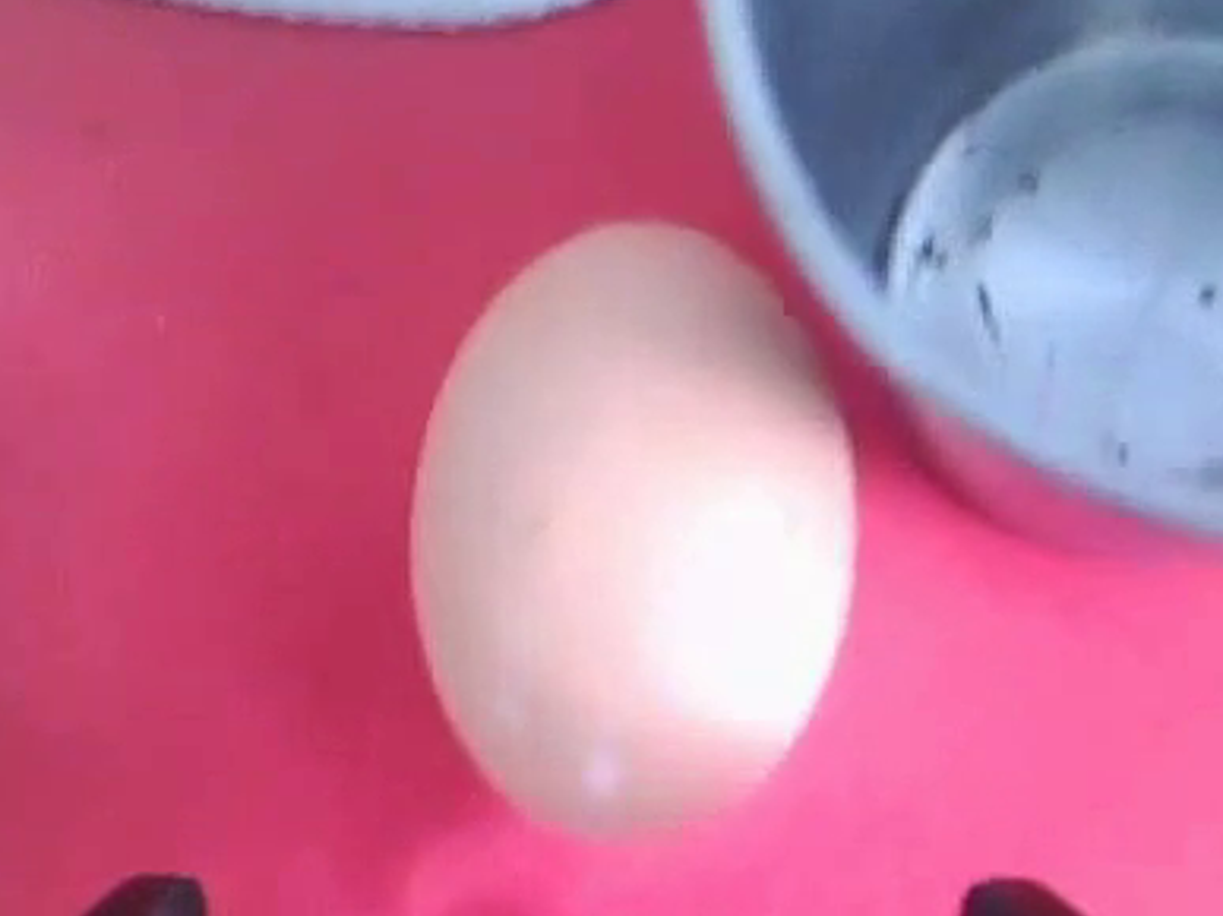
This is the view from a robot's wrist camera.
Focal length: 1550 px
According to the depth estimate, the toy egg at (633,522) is 13.3 centimetres from the camera.
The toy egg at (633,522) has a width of 4.1 centimetres.
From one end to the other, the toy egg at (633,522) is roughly 5.7 centimetres.
